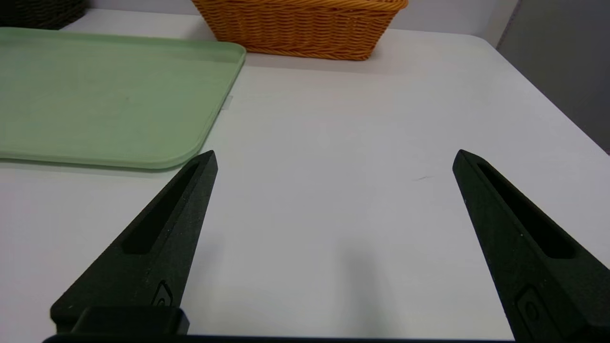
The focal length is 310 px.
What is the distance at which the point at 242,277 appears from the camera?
0.623 feet

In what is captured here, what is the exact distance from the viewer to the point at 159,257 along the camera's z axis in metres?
0.072

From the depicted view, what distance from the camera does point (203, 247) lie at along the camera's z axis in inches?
8.03

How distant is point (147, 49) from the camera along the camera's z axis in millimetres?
418

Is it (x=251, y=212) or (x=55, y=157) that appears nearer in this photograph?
(x=251, y=212)

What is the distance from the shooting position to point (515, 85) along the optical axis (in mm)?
405

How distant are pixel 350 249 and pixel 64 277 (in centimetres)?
17.7

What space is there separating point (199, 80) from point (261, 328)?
0.290 meters

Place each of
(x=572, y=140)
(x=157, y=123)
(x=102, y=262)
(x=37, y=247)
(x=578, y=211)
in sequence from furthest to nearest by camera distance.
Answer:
(x=572, y=140)
(x=157, y=123)
(x=578, y=211)
(x=37, y=247)
(x=102, y=262)

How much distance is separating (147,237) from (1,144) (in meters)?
0.290

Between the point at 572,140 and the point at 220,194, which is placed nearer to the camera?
the point at 220,194

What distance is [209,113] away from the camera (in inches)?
12.30

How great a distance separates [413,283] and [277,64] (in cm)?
31.9

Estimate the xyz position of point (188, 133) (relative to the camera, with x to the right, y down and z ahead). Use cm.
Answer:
(-11.1, -3.7, 28.8)

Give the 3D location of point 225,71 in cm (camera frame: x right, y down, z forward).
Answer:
(-10.2, -12.6, 37.9)

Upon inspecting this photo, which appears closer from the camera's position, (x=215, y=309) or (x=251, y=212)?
(x=215, y=309)

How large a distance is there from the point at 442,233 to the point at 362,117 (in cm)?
15.0

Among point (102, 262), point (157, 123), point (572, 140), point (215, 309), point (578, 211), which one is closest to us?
point (102, 262)

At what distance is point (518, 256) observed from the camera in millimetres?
78

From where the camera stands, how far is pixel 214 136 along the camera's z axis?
289mm

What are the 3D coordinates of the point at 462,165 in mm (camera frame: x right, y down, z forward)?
(56, -3, 111)

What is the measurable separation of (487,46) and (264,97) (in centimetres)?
40.1

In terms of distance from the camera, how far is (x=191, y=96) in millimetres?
334
